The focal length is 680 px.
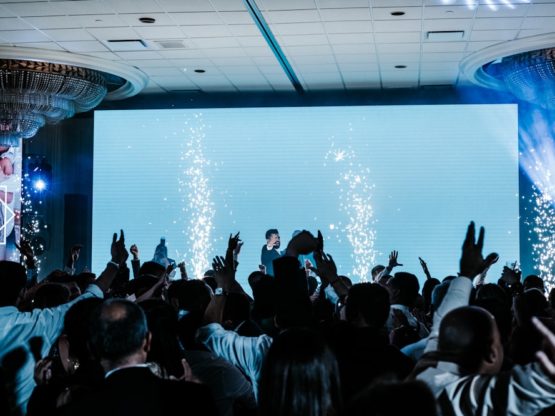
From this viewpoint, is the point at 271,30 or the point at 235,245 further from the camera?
the point at 271,30

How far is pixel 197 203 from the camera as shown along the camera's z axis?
10508mm

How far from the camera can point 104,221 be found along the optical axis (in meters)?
10.8

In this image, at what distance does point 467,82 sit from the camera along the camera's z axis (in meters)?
9.59

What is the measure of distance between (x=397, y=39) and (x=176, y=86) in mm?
3675

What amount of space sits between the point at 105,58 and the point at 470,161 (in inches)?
207

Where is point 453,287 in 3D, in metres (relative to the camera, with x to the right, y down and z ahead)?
(0.58, 0.26, 2.23)

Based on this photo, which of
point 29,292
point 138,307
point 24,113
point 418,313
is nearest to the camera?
point 138,307

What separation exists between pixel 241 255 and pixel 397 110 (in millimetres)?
3210

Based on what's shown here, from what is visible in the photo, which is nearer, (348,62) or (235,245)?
(235,245)

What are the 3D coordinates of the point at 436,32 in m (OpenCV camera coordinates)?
(1.73, -1.91, 7.41)

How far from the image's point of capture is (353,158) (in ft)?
33.2

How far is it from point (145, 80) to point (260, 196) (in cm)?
240

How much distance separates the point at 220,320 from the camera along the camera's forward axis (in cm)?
299

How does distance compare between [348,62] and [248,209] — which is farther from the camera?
[248,209]

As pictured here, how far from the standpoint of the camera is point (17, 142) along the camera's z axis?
8685 millimetres

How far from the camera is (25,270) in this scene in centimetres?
309

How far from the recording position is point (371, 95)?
10219mm

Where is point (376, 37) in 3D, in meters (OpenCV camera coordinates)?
(1.10, -1.90, 7.63)

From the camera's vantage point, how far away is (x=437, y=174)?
9999 millimetres

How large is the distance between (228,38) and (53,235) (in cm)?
508

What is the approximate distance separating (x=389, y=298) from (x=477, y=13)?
4813 mm

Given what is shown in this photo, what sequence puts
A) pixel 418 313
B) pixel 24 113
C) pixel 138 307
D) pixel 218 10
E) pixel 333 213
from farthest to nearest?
1. pixel 333 213
2. pixel 24 113
3. pixel 218 10
4. pixel 418 313
5. pixel 138 307
